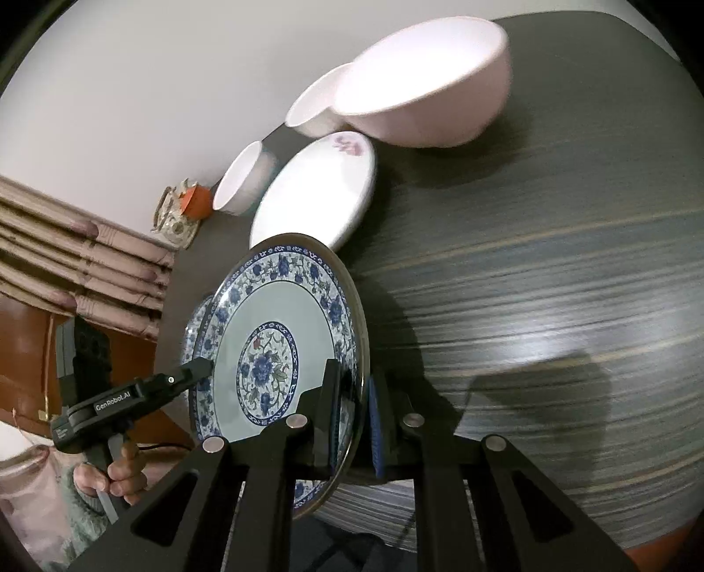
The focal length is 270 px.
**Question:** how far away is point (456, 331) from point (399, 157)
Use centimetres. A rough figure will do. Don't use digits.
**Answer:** Sixteen centimetres.

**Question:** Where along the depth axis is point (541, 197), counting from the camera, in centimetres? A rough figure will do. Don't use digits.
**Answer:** Thirteen centimetres.

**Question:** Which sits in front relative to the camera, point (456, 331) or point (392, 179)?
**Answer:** Point (456, 331).

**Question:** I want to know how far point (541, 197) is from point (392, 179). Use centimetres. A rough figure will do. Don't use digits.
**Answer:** Twelve centimetres.

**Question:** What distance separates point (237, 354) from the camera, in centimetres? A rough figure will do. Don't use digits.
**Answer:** Nineteen centimetres.

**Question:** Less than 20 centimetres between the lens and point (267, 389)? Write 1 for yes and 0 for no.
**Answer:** 1

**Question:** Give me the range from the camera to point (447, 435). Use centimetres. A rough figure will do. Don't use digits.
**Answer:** Seven centimetres.

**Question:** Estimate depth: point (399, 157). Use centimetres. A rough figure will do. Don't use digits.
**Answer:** Twenty-one centimetres.

